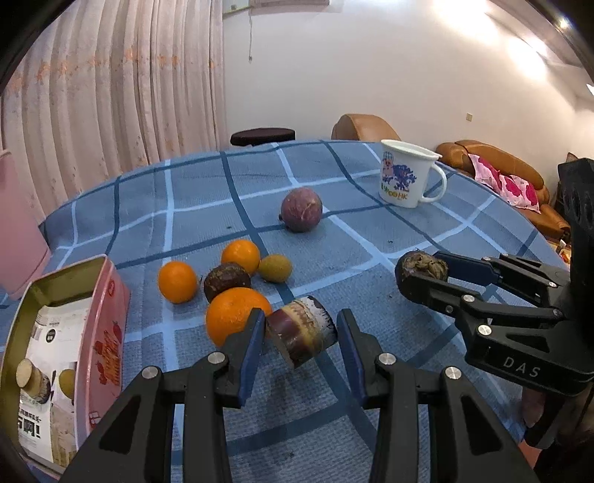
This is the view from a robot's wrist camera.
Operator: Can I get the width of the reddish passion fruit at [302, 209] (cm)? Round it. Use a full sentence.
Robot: The physical width of the reddish passion fruit at [302, 209] comes out to 5 cm.
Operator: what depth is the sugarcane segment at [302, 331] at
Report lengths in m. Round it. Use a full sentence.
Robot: From the viewpoint of this photo, the sugarcane segment at [302, 331] is 0.11 m away.
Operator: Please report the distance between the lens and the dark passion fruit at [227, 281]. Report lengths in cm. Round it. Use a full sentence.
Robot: Along the camera's viewing axis, the dark passion fruit at [227, 281] is 16 cm out.
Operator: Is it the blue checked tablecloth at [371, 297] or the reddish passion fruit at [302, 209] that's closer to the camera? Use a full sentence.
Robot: Between the blue checked tablecloth at [371, 297] and the reddish passion fruit at [302, 209], the one closer to the camera is the blue checked tablecloth.
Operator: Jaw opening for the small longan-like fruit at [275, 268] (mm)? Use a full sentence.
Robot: The breadth of the small longan-like fruit at [275, 268] is about 30 mm.
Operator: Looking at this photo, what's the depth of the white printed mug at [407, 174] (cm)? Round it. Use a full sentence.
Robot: The distance between the lens and the white printed mug at [407, 174] is 30 cm.
